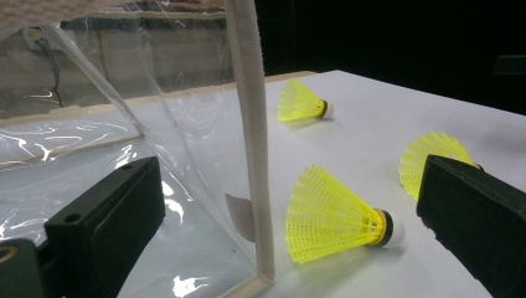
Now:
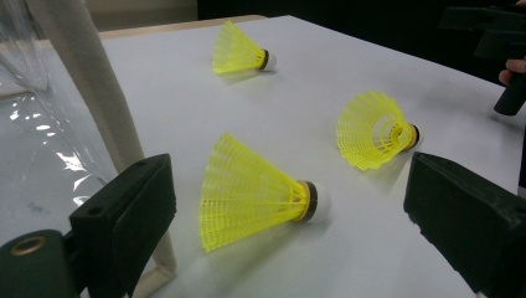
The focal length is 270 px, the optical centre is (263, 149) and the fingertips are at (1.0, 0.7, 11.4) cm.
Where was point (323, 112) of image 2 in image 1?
[383, 153]
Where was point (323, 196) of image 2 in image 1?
[398, 223]
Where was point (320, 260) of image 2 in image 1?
[400, 282]
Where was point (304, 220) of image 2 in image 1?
[380, 245]
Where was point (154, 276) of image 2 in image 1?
[257, 281]
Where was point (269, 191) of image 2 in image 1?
[349, 216]
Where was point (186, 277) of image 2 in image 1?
[282, 286]
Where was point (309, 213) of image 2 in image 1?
[386, 237]
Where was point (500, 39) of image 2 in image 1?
out of view
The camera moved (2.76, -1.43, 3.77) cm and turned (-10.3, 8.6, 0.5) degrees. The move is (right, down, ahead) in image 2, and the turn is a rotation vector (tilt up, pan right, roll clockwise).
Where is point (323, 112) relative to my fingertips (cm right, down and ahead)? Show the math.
In image 1: (383, 153)
Lens distortion: small, but the point shifts too little to triangulate reliably
Estimated depth ≈ 30.5 cm
Right of the camera = (x − centre x) × depth / focal length = (323 − 263) × 30.5 / 270 = 6.8 cm
Down from the camera = (y − centre y) × depth / focal length = (112 − 149) × 30.5 / 270 = -4.2 cm
From the fingertips = (right, down, depth) − fingertips = (6.8, -4.2, 30.5) − (1.0, 0.7, 11.4) = (5.8, -4.9, 19.1) cm
Between the fingers? no
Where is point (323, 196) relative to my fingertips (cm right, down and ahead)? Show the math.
In image 1: (398, 223)
Lens distortion: small
Corrected for the turn = (398, 223) rotated by (10.3, -8.6, -0.5) degrees = (348, 169)
Shift in y = 169 − 196 = -27 px
Pixels from centre = 169 − 149 = 20 px
Depth = (focal length × move down − pixels from centre × move ahead) / shift = (270 × (-1.43) − 20 × 3.77) / (-27) = (-386.1 − 75.4) / (-27) = -461.5 / (-27) = 17.1 cm
Right of the camera = (x − centre x) × depth / focal length = (323 − 263) × 17.1 / 270 = 3.8 cm
Down from the camera = (y − centre y) × depth / focal length = (196 − 149) × 17.1 / 270 = 3.0 cm
From the fingertips = (right, down, depth) − fingertips = (3.8, 3.0, 17.1) − (1.0, 0.7, 11.4) = (2.8, 2.3, 5.7) cm
Between the fingers? no
